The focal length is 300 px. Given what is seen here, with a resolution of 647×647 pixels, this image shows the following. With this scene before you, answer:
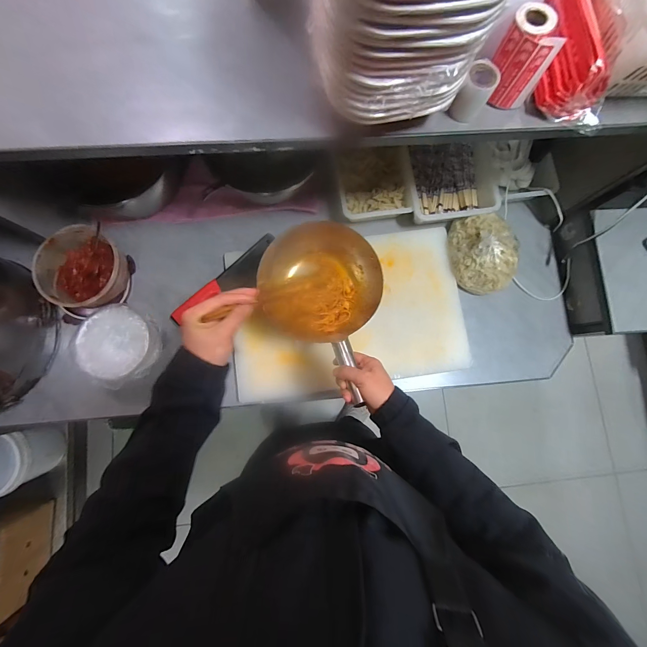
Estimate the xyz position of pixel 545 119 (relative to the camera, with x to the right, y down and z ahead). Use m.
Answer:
(0.318, -0.293, 0.427)

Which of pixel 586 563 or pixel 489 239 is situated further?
pixel 586 563

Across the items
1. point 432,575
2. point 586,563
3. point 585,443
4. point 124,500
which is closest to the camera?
point 432,575

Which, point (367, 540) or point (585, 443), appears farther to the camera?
point (585, 443)

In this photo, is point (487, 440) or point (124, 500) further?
point (487, 440)

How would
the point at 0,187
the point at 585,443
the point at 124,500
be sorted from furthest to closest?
1. the point at 585,443
2. the point at 0,187
3. the point at 124,500

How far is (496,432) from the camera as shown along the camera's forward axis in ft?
4.677

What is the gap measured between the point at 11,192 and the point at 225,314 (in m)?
0.540

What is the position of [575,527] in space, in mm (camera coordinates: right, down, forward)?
(1071, 869, 1266)

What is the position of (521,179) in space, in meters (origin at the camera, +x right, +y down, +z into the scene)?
(0.478, -0.347, 0.717)

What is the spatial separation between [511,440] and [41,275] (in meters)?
1.797

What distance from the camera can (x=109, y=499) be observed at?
33.5 cm

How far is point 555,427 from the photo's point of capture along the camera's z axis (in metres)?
1.577

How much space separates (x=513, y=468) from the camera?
141.4cm

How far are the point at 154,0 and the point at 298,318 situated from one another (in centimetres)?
53.5

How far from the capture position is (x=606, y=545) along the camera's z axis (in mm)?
1207

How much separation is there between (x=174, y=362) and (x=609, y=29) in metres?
0.714

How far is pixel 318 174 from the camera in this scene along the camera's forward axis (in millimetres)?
682

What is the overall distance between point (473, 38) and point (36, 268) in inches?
32.46

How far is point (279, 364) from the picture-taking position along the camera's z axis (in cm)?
68.4

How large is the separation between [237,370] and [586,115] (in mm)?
730

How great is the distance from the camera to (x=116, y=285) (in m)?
0.643

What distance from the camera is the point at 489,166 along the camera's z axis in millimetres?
736
